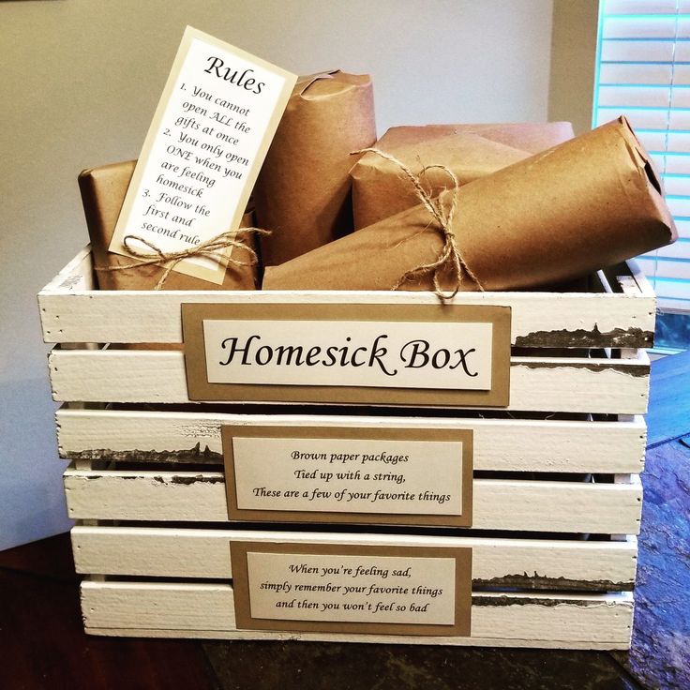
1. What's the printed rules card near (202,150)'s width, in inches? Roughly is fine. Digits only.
3
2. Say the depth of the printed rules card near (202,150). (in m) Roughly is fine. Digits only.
0.85
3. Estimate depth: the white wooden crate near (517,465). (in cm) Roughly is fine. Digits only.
80
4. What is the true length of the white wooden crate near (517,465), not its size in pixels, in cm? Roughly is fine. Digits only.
34
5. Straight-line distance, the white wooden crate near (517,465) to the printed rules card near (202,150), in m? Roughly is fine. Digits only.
0.27
